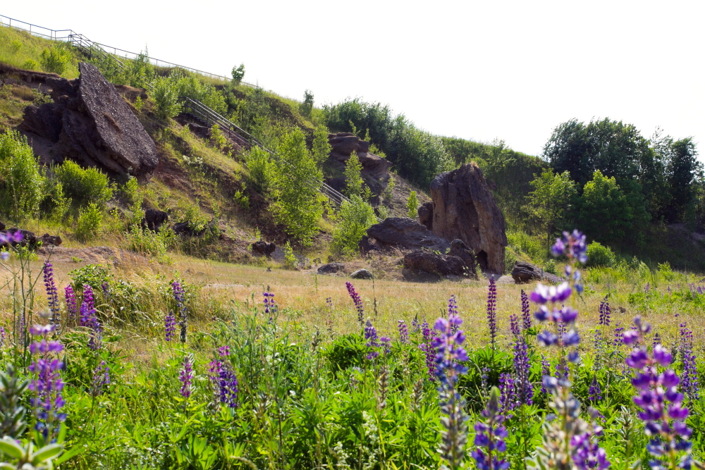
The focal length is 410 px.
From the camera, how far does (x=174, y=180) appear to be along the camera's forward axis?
25.3m

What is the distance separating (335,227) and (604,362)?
27.1m

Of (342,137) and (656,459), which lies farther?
(342,137)

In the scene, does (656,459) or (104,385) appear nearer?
(656,459)

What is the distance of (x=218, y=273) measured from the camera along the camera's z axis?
46.6 ft

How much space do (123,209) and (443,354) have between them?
22.9m

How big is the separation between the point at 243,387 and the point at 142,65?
4209 cm

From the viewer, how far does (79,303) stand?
6426 mm

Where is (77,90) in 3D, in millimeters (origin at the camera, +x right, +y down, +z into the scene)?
(-14472, -7617, 21531)

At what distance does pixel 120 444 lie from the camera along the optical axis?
233 centimetres

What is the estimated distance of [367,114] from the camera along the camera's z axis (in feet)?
158

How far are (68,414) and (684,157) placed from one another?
56.1 meters

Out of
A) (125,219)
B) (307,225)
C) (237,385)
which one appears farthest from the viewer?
(307,225)

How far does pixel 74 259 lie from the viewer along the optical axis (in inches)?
385

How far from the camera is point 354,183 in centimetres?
3631

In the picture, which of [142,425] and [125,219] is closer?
[142,425]

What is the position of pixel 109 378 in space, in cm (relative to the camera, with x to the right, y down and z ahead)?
(-187, 111, 314)

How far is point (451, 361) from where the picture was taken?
4.52 feet

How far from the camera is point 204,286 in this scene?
8.52m

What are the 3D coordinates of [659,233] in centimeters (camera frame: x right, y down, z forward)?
(3149, -14, 4191)

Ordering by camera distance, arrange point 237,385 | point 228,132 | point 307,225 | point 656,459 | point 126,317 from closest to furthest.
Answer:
point 656,459 < point 237,385 < point 126,317 < point 307,225 < point 228,132

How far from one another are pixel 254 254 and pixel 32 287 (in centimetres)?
1939

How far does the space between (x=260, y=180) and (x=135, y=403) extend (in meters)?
27.1
